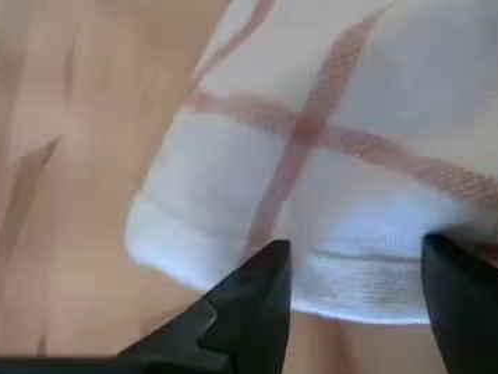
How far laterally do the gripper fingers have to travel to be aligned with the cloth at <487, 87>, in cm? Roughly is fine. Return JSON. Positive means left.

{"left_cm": -3}

